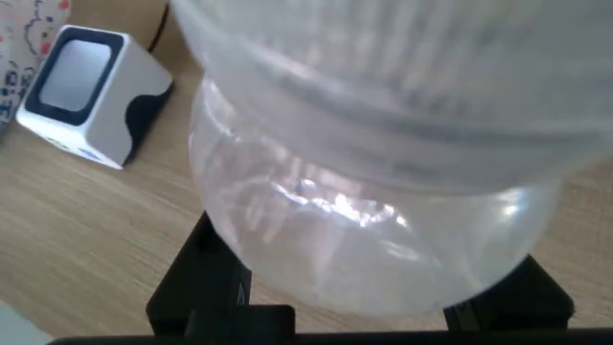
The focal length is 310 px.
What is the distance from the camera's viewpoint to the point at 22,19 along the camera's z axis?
0.360 m

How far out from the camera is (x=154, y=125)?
0.338 metres

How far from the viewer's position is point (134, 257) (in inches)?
10.86

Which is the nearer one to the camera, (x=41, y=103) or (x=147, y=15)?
(x=41, y=103)

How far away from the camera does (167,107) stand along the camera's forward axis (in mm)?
347

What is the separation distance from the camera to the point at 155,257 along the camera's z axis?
0.893 ft

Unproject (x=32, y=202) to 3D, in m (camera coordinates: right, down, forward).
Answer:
(-0.289, 0.033, 0.326)

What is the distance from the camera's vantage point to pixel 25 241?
30.7cm

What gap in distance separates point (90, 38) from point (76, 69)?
3.4 centimetres

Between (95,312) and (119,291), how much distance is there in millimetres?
25

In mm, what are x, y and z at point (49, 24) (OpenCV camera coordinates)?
(-324, -186, 391)

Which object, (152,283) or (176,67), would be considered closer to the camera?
(152,283)

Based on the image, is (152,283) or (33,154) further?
(33,154)

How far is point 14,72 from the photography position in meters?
0.361

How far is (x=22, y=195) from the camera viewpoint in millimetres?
333

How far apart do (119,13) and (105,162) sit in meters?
0.268

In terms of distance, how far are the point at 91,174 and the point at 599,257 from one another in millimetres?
444

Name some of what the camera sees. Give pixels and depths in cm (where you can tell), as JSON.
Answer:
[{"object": "clear bottle", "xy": [384, 172]}, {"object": "scanner", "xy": [91, 91], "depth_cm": 28.7}]
